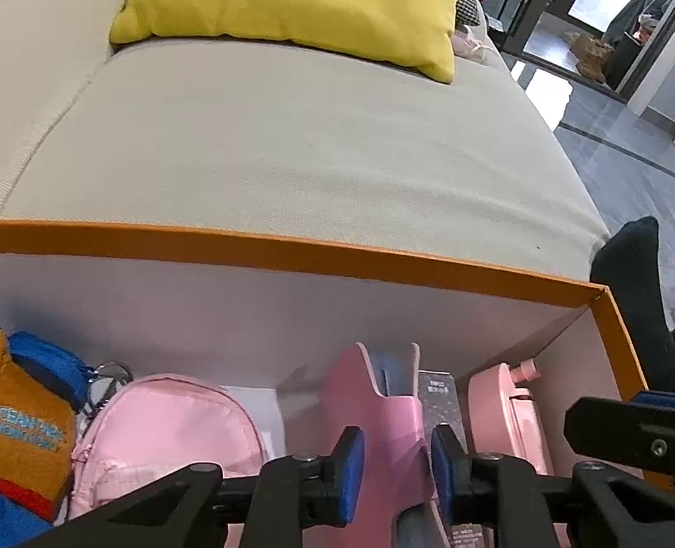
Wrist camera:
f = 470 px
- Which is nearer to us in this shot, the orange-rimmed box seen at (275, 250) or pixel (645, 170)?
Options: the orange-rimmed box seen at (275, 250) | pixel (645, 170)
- the orange-rimmed box seen at (275, 250)
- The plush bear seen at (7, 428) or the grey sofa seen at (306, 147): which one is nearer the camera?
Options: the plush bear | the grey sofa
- the plush bear
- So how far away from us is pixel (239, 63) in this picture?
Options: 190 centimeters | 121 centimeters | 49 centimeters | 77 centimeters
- 49 centimeters
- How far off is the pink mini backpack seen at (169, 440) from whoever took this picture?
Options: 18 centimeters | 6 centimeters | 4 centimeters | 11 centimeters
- 18 centimeters
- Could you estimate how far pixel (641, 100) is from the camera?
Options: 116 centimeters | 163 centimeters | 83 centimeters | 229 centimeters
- 229 centimeters
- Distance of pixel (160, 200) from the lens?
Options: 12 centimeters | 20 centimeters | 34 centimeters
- 34 centimeters
